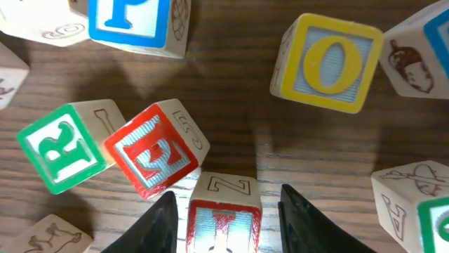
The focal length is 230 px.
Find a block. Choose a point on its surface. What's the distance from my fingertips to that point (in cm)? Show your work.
Where the fingertips would meet: pixel (221, 209), depth ≈ 9.5 cm
Block: pixel (330, 50), depth ≈ 7.8 cm
Ahead = object depth − fingertip depth = 7.8 − 9.5 = -1.7 cm
Right of the fingertips ≈ 3.8 cm
Down from the fingertips ≈ -6.1 cm
Total distance = √(ahead² + right² + down²) = √((-1.7)² + 3.8² + (-6.1)²) = 7.4 cm
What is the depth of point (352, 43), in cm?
7.7
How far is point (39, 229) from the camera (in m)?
0.119
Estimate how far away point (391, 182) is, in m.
0.101
